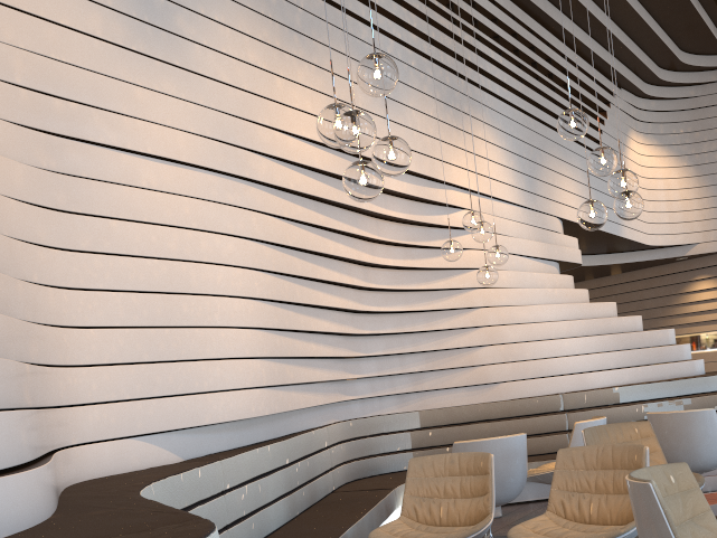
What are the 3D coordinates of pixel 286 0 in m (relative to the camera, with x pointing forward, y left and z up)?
(6.85, 0.47, 1.75)

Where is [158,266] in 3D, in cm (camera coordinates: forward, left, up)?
(521, 104, 1)

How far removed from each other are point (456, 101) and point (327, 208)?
2608mm

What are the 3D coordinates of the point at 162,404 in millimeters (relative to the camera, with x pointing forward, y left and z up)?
(5049, 1006, -695)

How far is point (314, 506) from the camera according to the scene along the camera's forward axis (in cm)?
695

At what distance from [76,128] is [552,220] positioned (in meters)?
7.40

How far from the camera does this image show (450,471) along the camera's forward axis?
18.2 ft

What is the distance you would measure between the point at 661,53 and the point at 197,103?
1098 centimetres

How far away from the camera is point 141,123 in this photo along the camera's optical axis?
5.28 metres

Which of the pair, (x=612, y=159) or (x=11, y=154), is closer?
(x=11, y=154)

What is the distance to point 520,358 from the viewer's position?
9381mm

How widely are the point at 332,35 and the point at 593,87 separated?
24.3 ft

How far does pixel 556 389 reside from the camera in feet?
30.9

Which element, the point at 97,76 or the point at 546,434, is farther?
the point at 546,434

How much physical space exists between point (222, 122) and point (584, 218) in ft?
7.09

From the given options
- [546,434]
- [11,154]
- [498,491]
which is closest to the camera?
[11,154]

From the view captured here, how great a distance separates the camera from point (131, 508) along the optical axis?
301 centimetres

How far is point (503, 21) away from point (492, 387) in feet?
13.4

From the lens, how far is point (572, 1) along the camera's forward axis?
476 inches

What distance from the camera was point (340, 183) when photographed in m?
7.28

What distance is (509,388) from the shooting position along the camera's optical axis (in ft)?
30.4

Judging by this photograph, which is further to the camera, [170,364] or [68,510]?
[170,364]

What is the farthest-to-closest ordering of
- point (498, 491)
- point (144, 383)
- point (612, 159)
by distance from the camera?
point (498, 491), point (612, 159), point (144, 383)
